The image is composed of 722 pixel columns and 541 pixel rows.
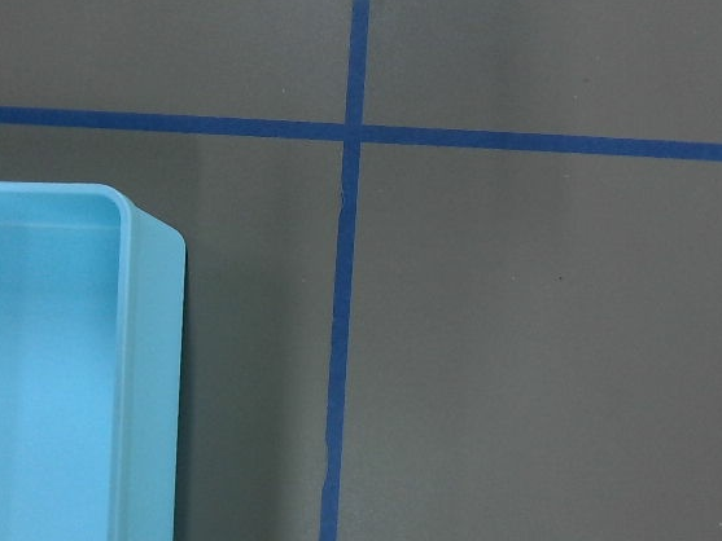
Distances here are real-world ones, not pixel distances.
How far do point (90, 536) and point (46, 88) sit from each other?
10.71 inches

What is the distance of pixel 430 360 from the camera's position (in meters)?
0.360

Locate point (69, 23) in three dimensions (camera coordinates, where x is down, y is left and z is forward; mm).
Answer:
(-150, 178, 367)

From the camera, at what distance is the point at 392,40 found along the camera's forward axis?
1.196 ft

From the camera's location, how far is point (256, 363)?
1.185ft

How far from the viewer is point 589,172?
36.2 cm

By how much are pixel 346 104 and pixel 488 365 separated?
7.09 inches

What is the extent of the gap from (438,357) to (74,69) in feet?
0.927

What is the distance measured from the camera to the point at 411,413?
1.180ft

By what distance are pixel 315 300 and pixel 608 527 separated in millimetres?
224

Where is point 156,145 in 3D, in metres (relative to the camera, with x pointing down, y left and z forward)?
(-0.076, 0.124, 0.365)

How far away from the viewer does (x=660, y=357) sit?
1.177ft

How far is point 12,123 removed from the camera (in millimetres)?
366

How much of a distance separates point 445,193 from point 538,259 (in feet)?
0.227

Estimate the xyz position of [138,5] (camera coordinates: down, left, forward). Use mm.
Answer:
(-161, 136, 367)

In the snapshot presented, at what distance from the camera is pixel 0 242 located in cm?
36.0

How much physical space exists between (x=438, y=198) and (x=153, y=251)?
6.58 inches

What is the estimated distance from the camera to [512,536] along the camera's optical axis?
358 millimetres
